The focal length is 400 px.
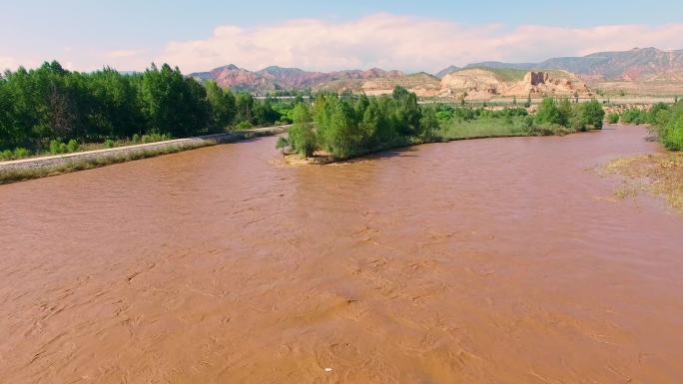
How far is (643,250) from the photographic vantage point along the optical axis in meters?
13.1

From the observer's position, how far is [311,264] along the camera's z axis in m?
13.0

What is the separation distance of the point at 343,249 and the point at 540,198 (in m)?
12.0

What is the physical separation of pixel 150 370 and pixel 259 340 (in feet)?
7.33

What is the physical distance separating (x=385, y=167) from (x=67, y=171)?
2482 centimetres

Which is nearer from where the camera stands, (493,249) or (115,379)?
(115,379)

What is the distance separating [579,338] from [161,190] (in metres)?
23.6

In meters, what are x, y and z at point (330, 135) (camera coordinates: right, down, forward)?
(-0.96, -4.78, 33.25)

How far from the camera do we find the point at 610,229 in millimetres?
15289

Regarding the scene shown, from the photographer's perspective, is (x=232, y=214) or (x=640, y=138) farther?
(x=640, y=138)

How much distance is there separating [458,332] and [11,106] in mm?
43431

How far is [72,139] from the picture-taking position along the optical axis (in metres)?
40.1

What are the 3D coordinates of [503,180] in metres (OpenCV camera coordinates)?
(10.37, -0.77, 25.31)

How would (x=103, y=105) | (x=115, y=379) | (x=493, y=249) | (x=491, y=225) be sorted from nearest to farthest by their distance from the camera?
(x=115, y=379), (x=493, y=249), (x=491, y=225), (x=103, y=105)

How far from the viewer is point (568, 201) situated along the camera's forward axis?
64.3 feet

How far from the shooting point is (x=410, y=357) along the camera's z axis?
8.19m

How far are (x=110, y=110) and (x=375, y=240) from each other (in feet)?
134

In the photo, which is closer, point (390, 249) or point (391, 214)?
point (390, 249)

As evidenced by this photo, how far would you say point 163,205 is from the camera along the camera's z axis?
2125cm

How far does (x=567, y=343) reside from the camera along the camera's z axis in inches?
334

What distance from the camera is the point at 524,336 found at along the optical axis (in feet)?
28.8

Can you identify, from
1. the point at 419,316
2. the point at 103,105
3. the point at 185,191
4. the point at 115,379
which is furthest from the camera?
the point at 103,105

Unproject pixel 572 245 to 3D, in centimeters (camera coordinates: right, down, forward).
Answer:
(807, 188, 1383)
